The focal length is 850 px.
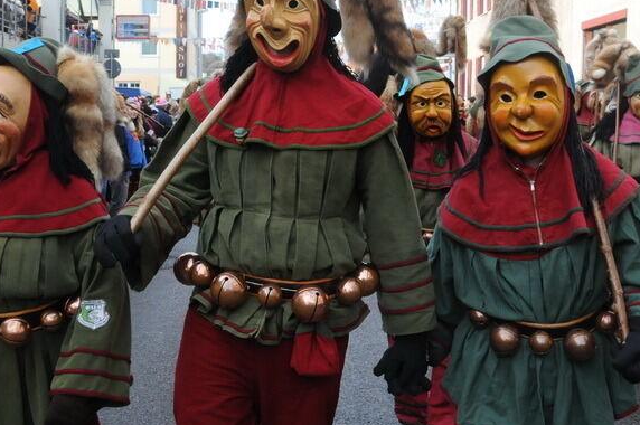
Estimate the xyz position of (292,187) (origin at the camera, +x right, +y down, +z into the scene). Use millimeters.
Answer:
(-80, -73, 2463)

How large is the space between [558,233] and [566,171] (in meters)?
0.19

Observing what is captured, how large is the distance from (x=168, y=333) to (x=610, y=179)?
4150 millimetres

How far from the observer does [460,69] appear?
18.6ft

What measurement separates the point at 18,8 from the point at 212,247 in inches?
758

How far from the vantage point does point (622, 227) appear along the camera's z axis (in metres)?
2.61

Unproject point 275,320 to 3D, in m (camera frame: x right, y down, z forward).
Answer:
(-0.13, 0.30, 2.42)

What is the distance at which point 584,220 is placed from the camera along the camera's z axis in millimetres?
2552

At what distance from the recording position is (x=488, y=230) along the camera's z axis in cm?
261

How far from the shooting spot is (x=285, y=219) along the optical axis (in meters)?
2.47

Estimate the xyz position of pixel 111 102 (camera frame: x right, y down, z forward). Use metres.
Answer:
(-0.72, -0.38, 2.92)

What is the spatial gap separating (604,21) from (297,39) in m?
18.0

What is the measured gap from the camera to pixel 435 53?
213 inches

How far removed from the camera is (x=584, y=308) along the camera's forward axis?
2603mm

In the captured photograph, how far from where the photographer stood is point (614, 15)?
18362 millimetres

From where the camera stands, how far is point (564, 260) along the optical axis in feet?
8.44

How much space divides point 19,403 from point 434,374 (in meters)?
2.01

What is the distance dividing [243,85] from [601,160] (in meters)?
1.14
